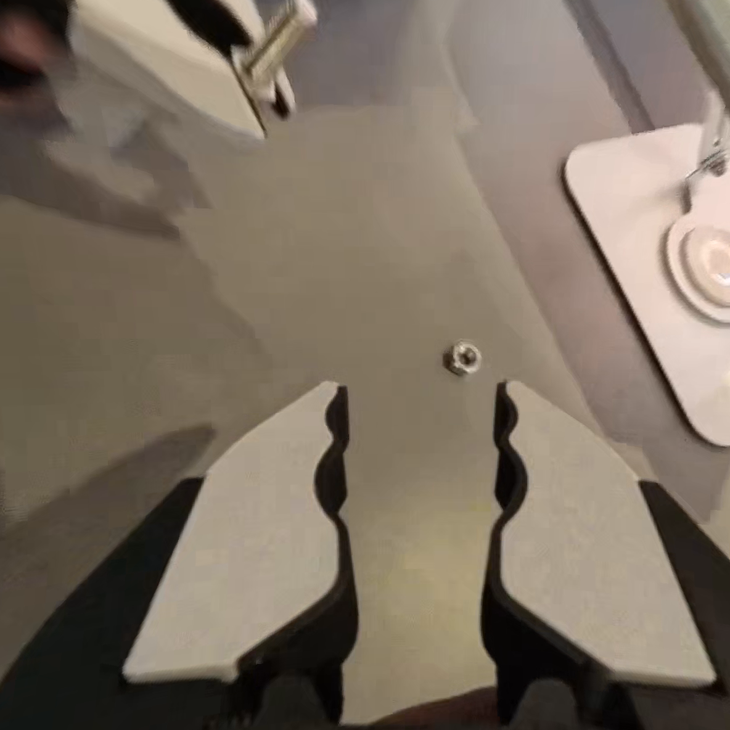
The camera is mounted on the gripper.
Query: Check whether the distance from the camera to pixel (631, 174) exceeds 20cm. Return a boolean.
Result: True
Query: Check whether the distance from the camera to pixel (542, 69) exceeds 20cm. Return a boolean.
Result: True
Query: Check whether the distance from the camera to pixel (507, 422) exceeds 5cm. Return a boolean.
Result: True
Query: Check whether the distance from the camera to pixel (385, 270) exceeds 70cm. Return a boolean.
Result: False
